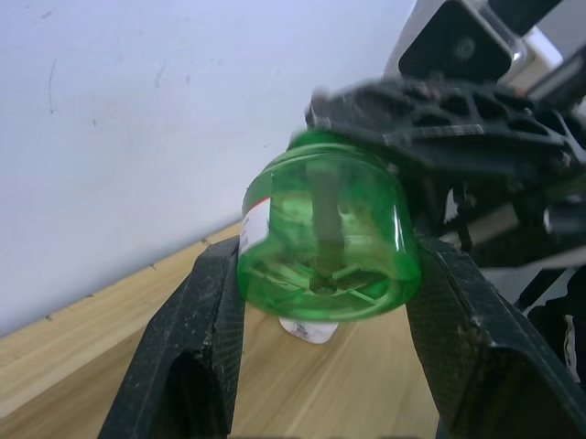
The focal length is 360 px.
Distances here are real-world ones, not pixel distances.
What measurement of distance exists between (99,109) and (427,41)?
24.1cm

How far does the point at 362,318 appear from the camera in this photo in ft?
0.295

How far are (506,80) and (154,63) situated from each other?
0.264 metres

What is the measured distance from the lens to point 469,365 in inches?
2.42

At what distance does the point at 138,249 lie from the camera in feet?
1.233

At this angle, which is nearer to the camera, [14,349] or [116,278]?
[14,349]

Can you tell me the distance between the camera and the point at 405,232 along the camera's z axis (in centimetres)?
7.7

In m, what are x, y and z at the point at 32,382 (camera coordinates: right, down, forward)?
(-0.161, 0.100, 0.219)

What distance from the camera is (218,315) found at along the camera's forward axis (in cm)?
6.4

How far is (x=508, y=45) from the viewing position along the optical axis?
11.4 cm

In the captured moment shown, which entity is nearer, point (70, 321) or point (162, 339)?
point (162, 339)

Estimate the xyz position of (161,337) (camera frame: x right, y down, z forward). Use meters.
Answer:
(-0.023, 0.020, 0.062)

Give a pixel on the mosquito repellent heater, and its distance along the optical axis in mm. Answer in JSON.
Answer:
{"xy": [309, 330], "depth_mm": 322}

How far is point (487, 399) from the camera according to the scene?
0.201 feet

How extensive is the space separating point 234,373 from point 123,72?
27.0 cm

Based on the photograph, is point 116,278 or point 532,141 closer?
point 532,141

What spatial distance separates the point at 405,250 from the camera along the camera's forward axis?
7.4 centimetres
